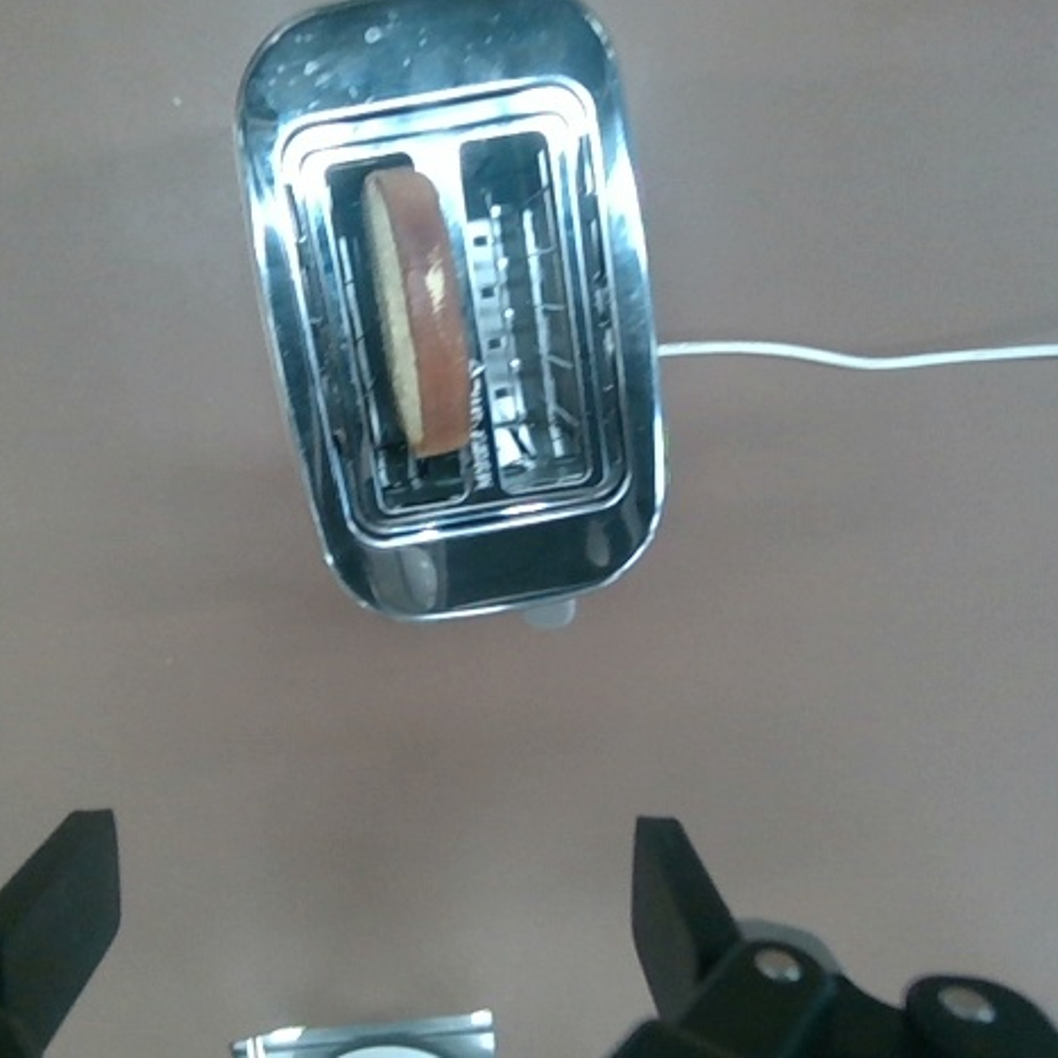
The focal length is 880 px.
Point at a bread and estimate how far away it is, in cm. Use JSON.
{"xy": [415, 270], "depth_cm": 29.1}
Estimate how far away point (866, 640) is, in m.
0.59
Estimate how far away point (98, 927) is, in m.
0.14
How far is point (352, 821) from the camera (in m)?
0.61
